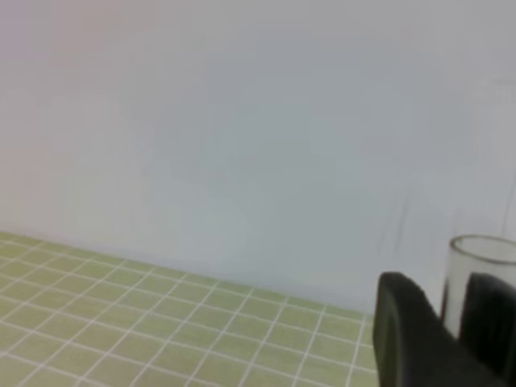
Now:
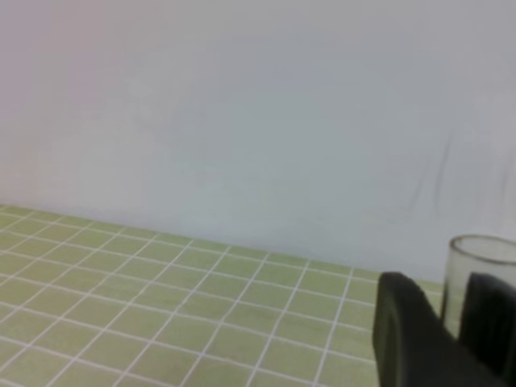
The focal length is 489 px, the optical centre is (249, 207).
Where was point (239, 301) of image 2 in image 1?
[225, 331]
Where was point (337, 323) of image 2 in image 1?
[308, 354]
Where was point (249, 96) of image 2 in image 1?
[240, 153]
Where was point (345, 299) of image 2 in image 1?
[317, 333]
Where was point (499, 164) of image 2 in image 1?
[449, 223]
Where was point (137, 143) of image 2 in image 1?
[140, 187]
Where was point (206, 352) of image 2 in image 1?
[195, 376]
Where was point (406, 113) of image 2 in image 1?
[372, 176]
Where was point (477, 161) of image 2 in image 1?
[431, 219]
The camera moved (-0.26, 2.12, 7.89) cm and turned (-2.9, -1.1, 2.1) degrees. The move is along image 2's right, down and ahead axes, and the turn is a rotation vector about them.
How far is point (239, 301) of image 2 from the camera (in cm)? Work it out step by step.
Same point in image 1: (225, 331)
Lens distortion: small
Corrected for the turn = (225, 331) rotated by (2.9, 1.1, -2.1) degrees = (239, 306)
Parallax in y = 306 - 301 = 5 px, too small to triangulate
Depth ≈ 48.4 cm
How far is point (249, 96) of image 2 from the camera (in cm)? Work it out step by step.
Same point in image 1: (240, 153)
Lens distortion: small
Corrected for the turn = (240, 153) rotated by (2.9, 1.1, -2.1) degrees = (247, 128)
Parallax in y = 128 - 96 = 32 px
Pixels from centre = 128 - 207 = -79 px
Depth = (focal length * move down - pixels from centre * move ahead) / parallax = (489 * 2.12 - (-79) * 7.89) / 32 = (1036.68 - (-623.31)) / 32 = 1659.99 / 32 = 51.9 cm
